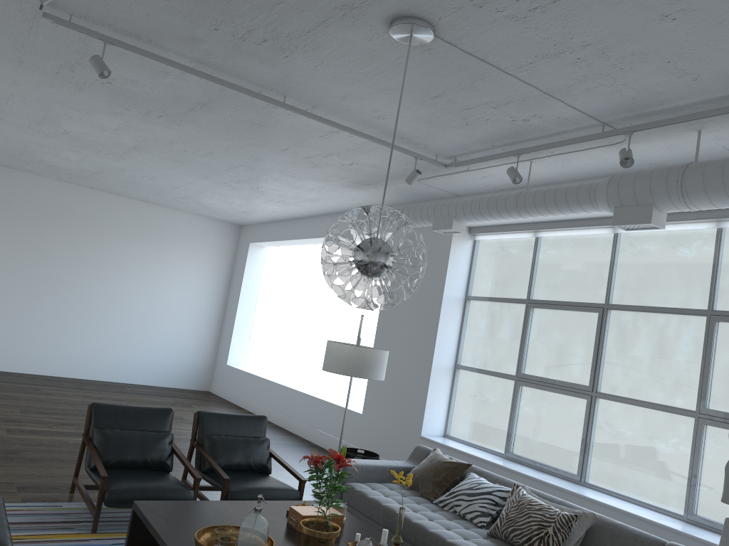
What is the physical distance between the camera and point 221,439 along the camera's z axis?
5.13 metres

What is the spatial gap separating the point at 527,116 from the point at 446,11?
142cm

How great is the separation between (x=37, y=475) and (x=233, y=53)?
12.0ft

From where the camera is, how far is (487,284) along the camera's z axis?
1556 cm

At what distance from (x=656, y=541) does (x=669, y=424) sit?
618 inches

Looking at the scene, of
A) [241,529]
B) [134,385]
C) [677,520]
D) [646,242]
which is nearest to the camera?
[241,529]

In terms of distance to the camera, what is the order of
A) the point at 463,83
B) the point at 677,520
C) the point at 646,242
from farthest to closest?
the point at 646,242, the point at 677,520, the point at 463,83

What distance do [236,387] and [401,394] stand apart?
4700mm

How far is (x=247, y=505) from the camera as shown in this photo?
3.86 meters

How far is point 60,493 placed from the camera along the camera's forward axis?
473cm

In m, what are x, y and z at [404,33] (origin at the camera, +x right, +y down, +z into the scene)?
(0.21, -1.30, 3.43)

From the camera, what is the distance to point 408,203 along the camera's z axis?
776 cm

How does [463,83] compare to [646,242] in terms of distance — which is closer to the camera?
[463,83]

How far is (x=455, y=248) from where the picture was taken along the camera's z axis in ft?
22.9

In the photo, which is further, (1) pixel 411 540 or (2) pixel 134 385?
(2) pixel 134 385

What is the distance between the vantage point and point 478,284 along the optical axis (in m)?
15.7

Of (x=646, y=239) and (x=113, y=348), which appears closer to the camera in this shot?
(x=113, y=348)

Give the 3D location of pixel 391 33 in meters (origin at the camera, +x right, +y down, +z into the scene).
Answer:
(0.15, -1.31, 3.45)

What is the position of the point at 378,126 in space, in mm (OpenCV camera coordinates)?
(113, -1188, 5125)

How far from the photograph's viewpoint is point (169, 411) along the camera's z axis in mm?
5100

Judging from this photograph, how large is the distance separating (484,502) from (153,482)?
2.27m

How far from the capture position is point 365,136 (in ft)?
17.0

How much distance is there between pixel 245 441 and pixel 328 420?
3.17 metres
